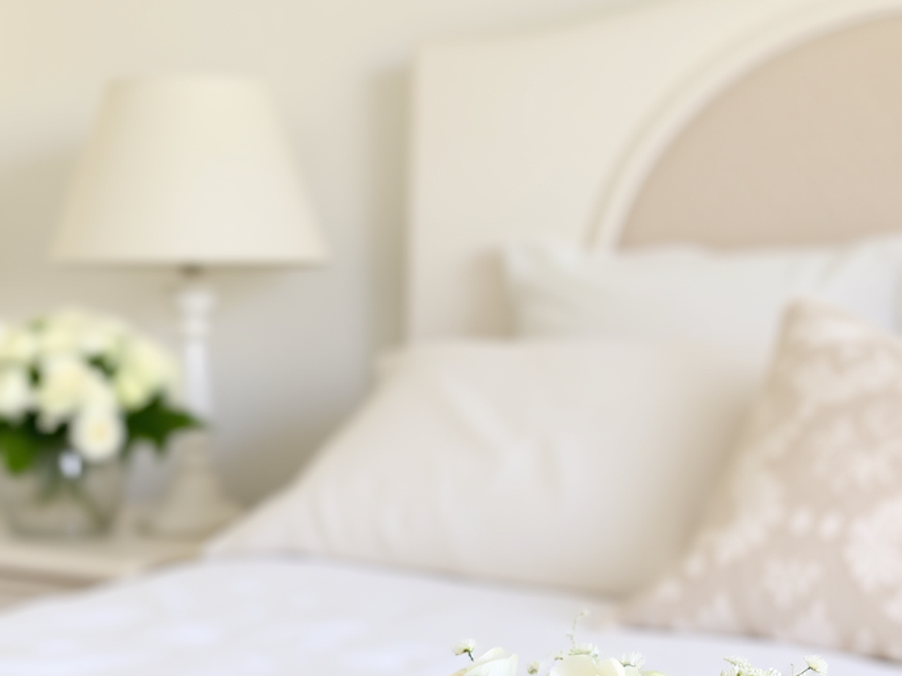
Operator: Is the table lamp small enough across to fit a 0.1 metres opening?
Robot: No.
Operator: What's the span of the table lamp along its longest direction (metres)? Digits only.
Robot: 0.50
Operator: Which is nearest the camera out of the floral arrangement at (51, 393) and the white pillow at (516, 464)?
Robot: white pillow
